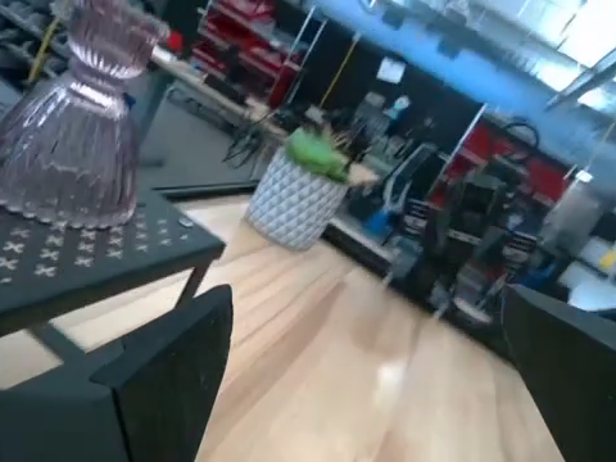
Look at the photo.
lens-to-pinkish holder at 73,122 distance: 0.175 metres
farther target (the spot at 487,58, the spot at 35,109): The spot at 487,58
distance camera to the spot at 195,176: 3.365 metres
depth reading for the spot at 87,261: 0.171 metres
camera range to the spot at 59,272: 0.157 metres
